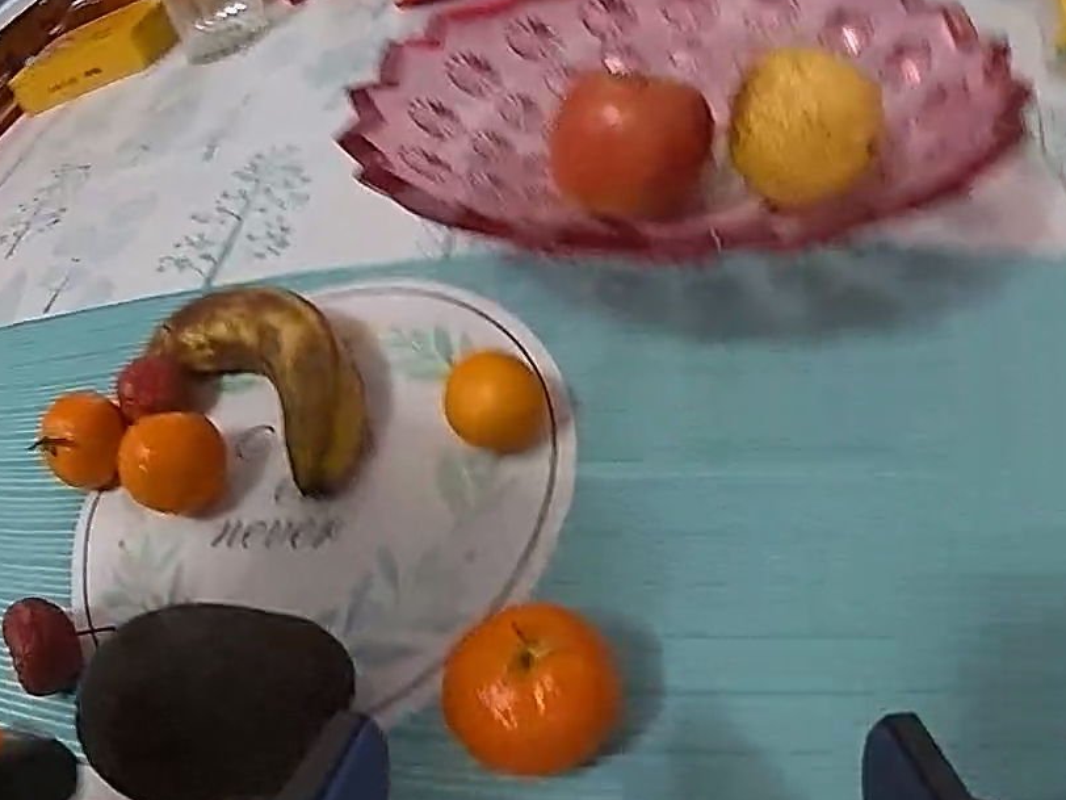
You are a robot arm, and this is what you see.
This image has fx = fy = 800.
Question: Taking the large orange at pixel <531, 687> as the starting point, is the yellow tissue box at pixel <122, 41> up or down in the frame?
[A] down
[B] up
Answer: B

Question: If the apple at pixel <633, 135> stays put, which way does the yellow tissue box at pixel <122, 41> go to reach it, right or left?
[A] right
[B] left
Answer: A

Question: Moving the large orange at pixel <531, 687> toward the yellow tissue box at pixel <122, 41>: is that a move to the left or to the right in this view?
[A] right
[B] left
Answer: B

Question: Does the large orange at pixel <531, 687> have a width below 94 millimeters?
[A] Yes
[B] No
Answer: A

